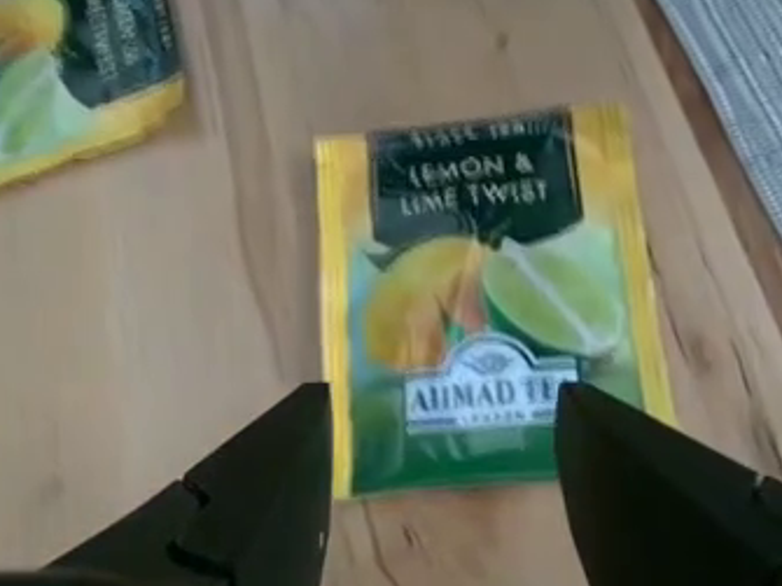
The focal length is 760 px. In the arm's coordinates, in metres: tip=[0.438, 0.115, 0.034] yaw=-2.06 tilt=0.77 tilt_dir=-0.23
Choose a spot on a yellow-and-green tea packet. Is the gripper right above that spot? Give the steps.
Yellow-and-green tea packet: at (489, 304)
Going straight down, the gripper lands at: (482, 443)
Offset right in the image ≈ 0.002 m
Offset up in the image ≈ 0.025 m
Image right, in the arm's axes = (cos(yaw), sin(yaw)) = (cos(-2.06), sin(-2.06)) = (-0.470, -0.883)
Image up, in the arm's axes = (-sin(yaw), cos(yaw)) = (0.883, -0.470)
Move = offset right · image right + offset up · image up = 0.002 · (-0.470, -0.883) + 0.025 · (0.883, -0.470) = (0.021, -0.014) m
New position = tip + move = (0.438, 0.115) + (0.021, -0.014) = (0.459, 0.101) m
Length of the move = √(0.021² + (-0.014)²) = 0.025 m
Lined up (within 0.02 m)? 0.025 ≥ 0.02, so no
